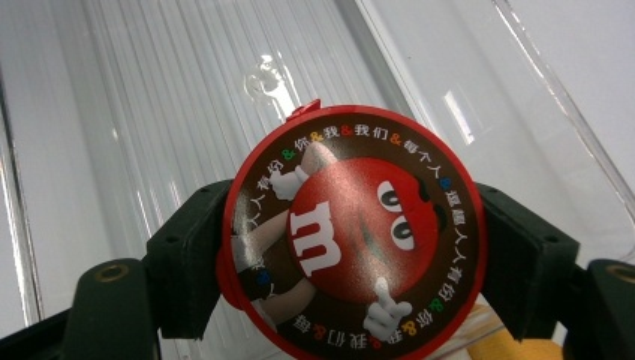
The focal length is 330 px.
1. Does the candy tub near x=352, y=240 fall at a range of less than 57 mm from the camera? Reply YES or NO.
NO.
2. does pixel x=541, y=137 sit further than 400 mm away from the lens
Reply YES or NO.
NO.
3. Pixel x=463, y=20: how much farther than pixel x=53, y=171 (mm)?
About 45 mm.
